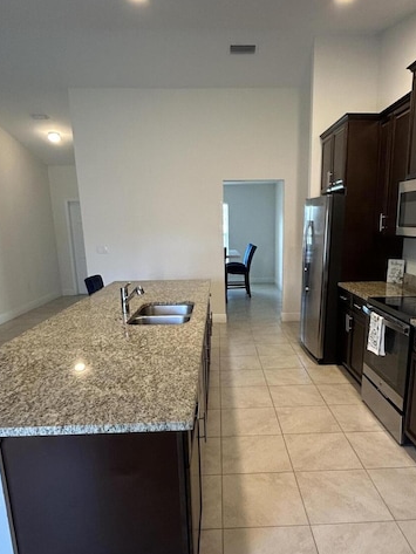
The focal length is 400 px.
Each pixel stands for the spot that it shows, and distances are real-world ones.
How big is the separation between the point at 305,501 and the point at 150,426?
130cm

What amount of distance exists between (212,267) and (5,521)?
490 centimetres

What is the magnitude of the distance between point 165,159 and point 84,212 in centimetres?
134

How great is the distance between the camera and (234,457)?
7.90 feet

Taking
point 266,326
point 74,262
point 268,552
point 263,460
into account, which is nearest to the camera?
point 268,552

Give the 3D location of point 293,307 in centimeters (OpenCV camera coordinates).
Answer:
(128, 49, 584)

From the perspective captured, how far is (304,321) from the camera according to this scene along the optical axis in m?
4.49

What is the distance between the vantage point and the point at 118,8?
152 inches

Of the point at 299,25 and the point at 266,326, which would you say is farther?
the point at 266,326

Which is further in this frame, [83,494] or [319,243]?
[319,243]

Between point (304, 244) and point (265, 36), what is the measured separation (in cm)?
211

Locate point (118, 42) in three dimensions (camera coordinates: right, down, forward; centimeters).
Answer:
(-89, -238, 458)

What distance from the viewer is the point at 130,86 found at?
18.7 ft

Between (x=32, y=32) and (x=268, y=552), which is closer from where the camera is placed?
(x=268, y=552)

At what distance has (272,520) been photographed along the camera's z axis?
6.09 ft

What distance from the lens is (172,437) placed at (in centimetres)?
126

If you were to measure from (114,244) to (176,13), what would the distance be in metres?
2.99

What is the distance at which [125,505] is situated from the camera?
128 centimetres

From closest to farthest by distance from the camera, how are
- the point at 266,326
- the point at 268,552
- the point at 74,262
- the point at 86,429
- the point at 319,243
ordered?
the point at 86,429, the point at 268,552, the point at 319,243, the point at 266,326, the point at 74,262

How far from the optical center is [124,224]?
5958mm

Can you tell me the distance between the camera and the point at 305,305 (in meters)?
4.42

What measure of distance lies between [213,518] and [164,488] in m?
0.82

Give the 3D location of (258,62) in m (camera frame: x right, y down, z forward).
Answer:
(0.61, -2.42, 4.95)
